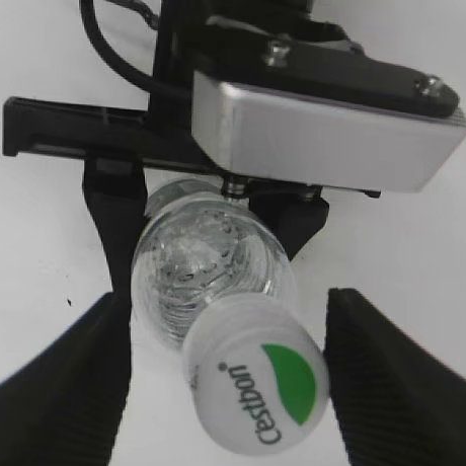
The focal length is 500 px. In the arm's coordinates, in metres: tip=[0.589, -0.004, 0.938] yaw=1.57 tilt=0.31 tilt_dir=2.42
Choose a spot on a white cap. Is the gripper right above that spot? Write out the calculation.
White cap: pixel (258, 389)
Going straight down, the gripper lands at: (230, 328)
Gap right in the picture ~ 0.002 m
Gap up in the picture ~ -0.007 m
Picture right, in the arm's axes = (cos(yaw), sin(yaw)) = (cos(1.57), sin(1.57)) = (0.001, 1.000)
Picture up, in the arm's axes = (-sin(yaw), cos(yaw)) = (-1.000, 0.001)
Move = gap right * picture right + gap up * picture up = 0.002 * (0.001, 1.000) + (-0.007) * (-1.000, 0.001) = (0.007, 0.002) m
Goal = tip + move = (0.589, -0.004) + (0.007, 0.002) = (0.596, -0.002) m
Length of the move = sqrt(0.007**2 + 0.002**2) = 0.007 m
Lined up (within 0.02 m)? 0.007 < 0.02, so yes
